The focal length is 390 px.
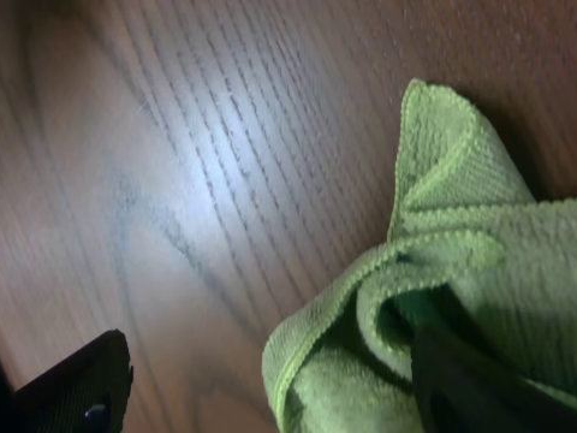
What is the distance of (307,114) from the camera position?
14.8 centimetres

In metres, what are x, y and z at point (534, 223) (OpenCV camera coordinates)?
(0.072, 0.002, 0.119)

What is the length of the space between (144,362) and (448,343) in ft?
0.550

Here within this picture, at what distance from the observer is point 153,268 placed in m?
0.186

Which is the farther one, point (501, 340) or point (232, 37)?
point (232, 37)

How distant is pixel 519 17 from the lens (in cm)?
12.2

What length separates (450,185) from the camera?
12.6 cm

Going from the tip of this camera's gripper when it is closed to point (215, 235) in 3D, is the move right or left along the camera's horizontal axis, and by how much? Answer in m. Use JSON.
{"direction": "left", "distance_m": 0.026}

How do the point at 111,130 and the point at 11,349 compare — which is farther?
the point at 11,349

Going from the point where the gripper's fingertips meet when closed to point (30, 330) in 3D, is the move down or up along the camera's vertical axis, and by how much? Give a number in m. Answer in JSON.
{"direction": "down", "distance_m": 0.035}

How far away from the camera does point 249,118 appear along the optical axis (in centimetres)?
15.6

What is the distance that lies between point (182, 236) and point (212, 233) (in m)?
0.016

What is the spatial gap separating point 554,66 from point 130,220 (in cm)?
17.6

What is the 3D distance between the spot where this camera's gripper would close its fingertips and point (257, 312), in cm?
7.8

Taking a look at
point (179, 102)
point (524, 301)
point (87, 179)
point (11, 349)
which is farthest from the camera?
point (11, 349)

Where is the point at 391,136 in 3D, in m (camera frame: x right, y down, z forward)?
(0.036, -0.028, 0.140)

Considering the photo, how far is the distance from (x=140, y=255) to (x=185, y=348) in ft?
0.166

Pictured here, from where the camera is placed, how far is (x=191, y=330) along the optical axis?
0.609ft

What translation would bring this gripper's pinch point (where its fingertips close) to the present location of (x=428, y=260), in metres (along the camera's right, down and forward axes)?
(0.050, -0.021, 0.030)

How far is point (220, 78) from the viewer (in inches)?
6.16

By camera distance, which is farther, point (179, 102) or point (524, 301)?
point (179, 102)

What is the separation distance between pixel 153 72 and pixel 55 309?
5.80 inches

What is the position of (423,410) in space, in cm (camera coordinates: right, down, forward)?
(3.1, 4.4, 9.1)

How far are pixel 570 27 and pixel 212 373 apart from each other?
7.46 inches

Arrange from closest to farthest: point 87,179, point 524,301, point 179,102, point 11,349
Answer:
point 524,301 → point 179,102 → point 87,179 → point 11,349

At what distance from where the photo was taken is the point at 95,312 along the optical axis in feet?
0.672

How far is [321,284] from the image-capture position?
159mm
